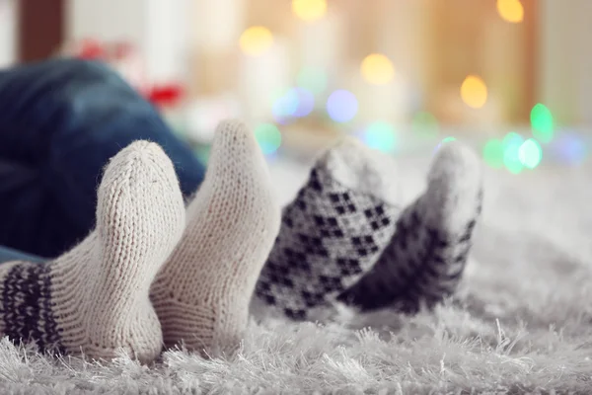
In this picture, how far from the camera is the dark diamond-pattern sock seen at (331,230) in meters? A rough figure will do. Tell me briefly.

Close to 1.3 metres.

